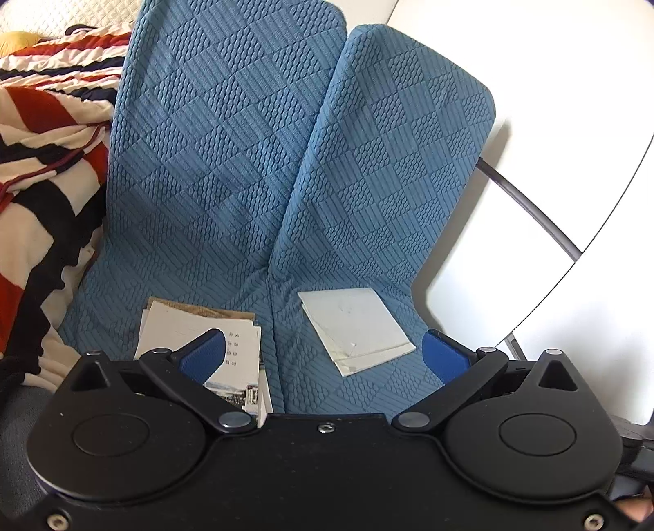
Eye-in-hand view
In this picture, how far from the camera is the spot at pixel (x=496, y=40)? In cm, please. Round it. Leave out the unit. 58
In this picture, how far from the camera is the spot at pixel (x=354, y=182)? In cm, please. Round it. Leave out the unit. 55
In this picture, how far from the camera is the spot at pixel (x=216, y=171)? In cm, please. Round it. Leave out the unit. 50
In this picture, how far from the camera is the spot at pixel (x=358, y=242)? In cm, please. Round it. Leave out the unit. 63
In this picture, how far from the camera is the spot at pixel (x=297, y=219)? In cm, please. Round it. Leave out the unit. 56
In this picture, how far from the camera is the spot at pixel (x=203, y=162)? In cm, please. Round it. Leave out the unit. 49
